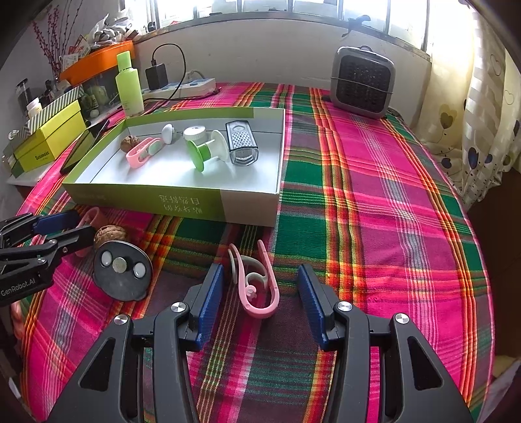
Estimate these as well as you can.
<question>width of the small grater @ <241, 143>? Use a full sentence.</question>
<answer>The estimated width of the small grater @ <241, 143> is 2.6 centimetres.</answer>
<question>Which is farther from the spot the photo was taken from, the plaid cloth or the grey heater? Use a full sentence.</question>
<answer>Checking the plaid cloth against the grey heater, the farther from the camera turns out to be the grey heater.</answer>
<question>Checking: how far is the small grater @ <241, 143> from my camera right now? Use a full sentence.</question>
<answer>The distance from the camera to the small grater @ <241, 143> is 17.9 centimetres.</answer>
